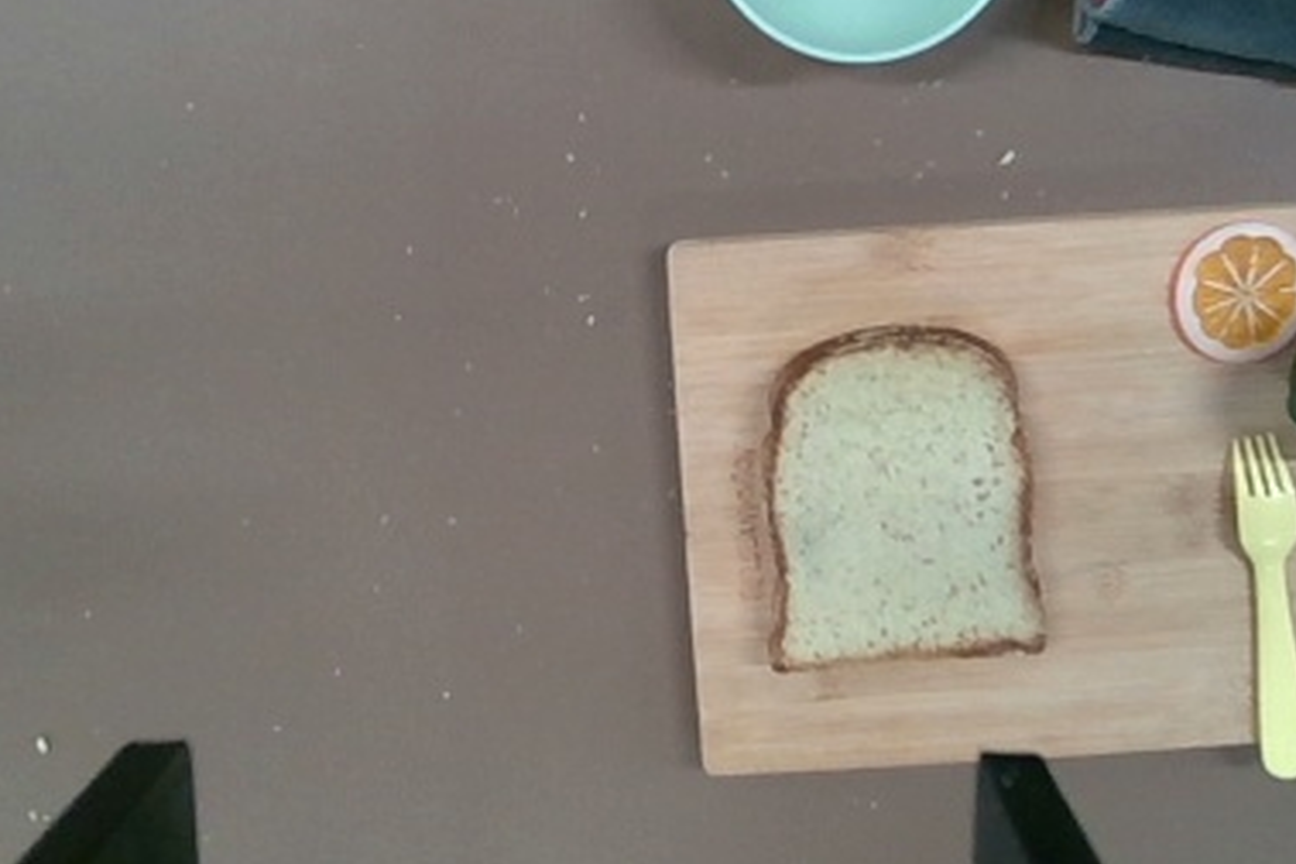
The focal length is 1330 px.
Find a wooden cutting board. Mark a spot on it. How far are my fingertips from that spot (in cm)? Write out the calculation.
Where the fingertips would meet: pixel (596, 783), depth ≈ 16.4 cm
Wooden cutting board: pixel (1143, 670), depth ≈ 57.2 cm
Forward = object depth − fingertip depth = 57.2 − 16.4 = 40.8 cm
Right of the fingertips ≈ 20.9 cm
Down from the fingertips ≈ 10.0 cm
Distance = √(forward² + right² + down²) = √(40.8² + 20.9² + 10.0²) = 46.9 cm
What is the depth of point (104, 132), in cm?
54.6
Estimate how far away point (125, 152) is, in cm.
54.7
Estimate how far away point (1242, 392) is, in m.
0.545
